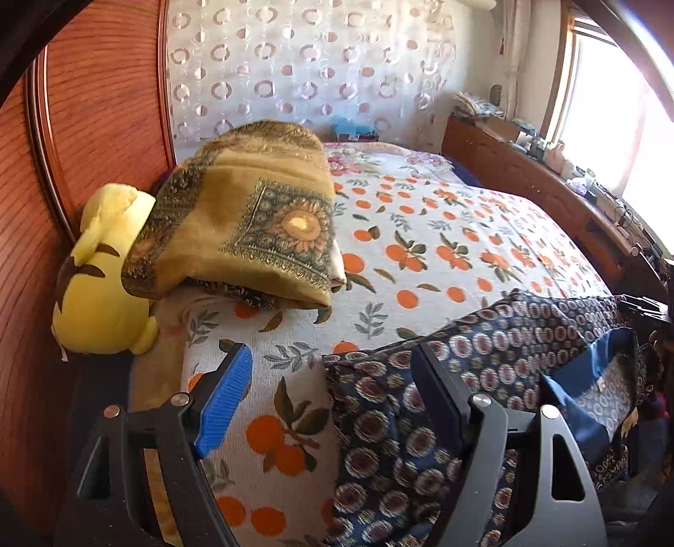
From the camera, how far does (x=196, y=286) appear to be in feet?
0.599

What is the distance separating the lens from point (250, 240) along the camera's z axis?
0.171m

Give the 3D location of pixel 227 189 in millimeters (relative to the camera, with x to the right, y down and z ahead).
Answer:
(-89, -81, 202)

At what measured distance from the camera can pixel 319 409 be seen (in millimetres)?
146

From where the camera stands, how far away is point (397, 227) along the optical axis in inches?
11.27

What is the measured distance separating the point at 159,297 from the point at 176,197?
96mm

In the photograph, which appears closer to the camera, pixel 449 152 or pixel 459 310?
pixel 459 310

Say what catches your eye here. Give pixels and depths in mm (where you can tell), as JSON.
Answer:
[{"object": "wooden headboard", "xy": [84, 126]}, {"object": "orange-print cover", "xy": [442, 253], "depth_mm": 263}, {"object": "folded mustard blanket", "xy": [253, 219], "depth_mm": 187}, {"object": "yellow plush toy", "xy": [101, 274]}]

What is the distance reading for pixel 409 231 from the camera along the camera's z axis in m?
0.282

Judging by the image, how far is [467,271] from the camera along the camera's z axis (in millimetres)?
248

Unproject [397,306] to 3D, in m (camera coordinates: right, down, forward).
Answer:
(0.055, 0.019, 0.208)

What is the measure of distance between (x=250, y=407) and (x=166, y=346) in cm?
34.7

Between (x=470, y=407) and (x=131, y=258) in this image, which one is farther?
(x=131, y=258)

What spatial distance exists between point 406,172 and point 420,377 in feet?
3.807

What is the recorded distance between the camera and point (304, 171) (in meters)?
0.240

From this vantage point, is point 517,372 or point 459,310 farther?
point 459,310

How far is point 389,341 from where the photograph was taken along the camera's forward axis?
185 mm
